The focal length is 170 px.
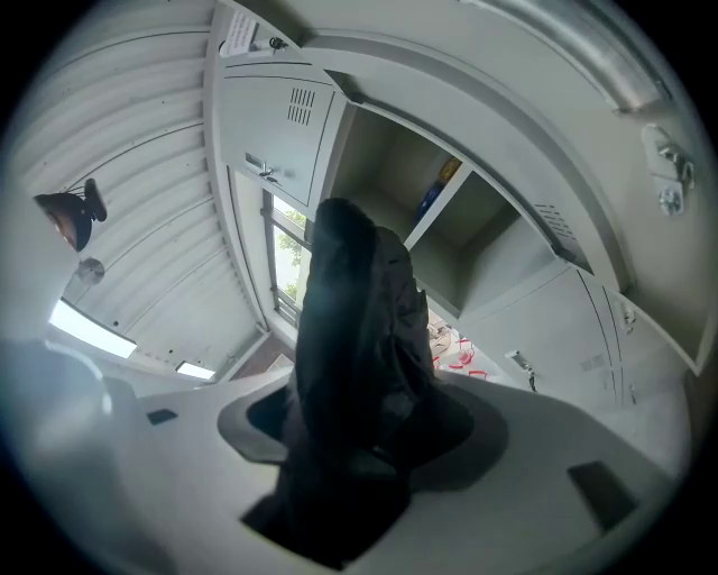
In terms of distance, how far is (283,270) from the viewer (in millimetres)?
2428

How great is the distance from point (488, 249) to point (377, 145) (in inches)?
17.72

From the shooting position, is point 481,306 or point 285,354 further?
point 285,354

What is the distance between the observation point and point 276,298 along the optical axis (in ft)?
11.452

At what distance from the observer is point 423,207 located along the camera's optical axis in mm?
534

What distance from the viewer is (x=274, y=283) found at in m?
3.005

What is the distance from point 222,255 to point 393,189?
235.3 cm

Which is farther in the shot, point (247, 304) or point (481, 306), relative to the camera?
point (247, 304)

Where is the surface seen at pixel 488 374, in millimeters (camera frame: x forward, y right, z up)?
(605, 591, -403)

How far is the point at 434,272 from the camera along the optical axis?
416mm

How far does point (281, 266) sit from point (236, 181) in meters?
1.402

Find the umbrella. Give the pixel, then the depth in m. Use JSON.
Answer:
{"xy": [352, 327], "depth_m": 0.069}

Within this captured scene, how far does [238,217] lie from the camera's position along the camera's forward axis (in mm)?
1491

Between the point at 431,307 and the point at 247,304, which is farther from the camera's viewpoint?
the point at 247,304

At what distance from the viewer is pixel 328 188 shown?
13.25 inches

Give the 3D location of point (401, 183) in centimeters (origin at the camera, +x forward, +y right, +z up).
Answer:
(60.0, 16.9, 40.5)

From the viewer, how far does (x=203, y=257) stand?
1.629m

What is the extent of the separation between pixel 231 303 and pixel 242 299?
0.925ft
